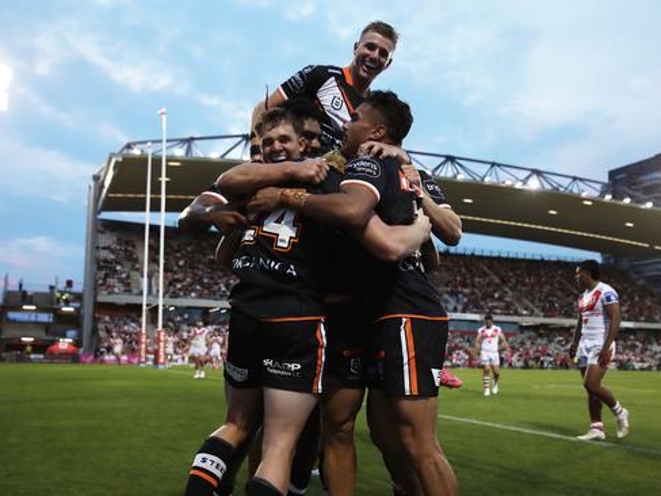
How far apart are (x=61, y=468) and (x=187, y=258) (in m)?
47.7

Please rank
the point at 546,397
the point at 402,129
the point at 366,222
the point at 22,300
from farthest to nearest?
1. the point at 22,300
2. the point at 546,397
3. the point at 402,129
4. the point at 366,222

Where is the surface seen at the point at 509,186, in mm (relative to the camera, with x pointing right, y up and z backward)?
(11711, 4026, -44022)

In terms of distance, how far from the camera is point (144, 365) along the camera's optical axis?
35.0 meters

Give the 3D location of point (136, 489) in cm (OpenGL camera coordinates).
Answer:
(-146, -181, -513)

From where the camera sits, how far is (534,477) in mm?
5847

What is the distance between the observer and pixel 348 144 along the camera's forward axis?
373 cm

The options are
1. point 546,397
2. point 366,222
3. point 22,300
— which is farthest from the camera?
point 22,300

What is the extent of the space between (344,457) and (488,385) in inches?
584

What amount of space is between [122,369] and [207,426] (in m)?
23.0

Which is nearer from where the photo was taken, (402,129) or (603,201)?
(402,129)

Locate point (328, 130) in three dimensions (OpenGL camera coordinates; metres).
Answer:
(-0.01, 0.77, -4.49)

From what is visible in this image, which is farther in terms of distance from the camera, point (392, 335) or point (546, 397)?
point (546, 397)

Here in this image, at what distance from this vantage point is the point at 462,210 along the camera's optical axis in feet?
169

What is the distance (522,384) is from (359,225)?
878 inches

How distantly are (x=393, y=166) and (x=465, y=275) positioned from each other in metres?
56.8

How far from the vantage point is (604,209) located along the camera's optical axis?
1923 inches

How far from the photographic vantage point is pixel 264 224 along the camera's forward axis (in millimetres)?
3312

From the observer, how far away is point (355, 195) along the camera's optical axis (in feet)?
10.2

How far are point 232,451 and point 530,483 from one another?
10.9 ft

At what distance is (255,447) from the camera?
404cm

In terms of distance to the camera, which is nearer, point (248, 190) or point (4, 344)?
point (248, 190)

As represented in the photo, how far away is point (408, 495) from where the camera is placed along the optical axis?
144 inches
